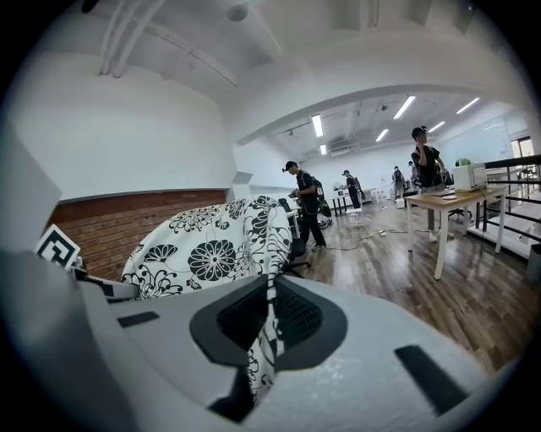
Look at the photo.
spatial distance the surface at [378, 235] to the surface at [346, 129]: 4.29 metres
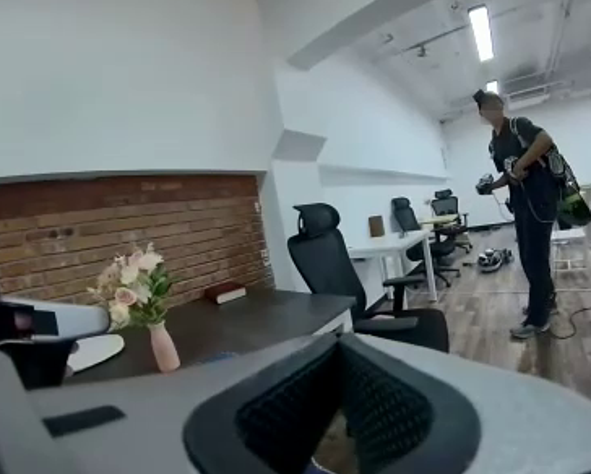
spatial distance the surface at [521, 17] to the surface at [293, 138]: 3.73 metres
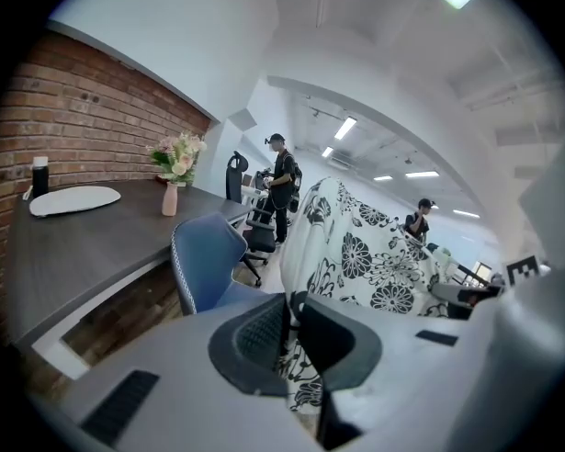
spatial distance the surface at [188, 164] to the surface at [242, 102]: 1.32 metres
